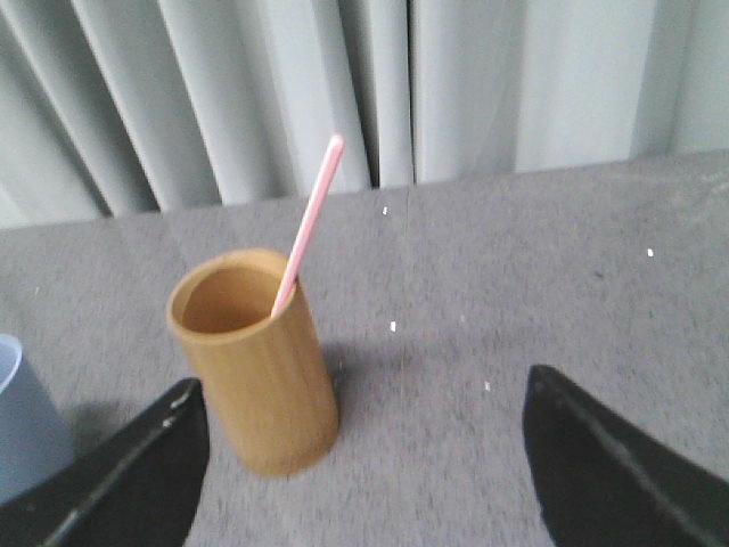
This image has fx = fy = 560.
At what distance from the camera does point 114,121 appear?
Answer: 26 in
Say the depth of point 475,94.
Answer: 24 in
Compute the depth of point 704,400 in camera coordinates.
Answer: 15 in
Point 161,256 is how far from the camera?
Answer: 25 in
How far away from the viewer does point 453,293 sit?
Answer: 20 in
Range to point 363,275?
Answer: 21 in
Where along the depth axis is point 162,282, counting from the camera?
Answer: 23 in
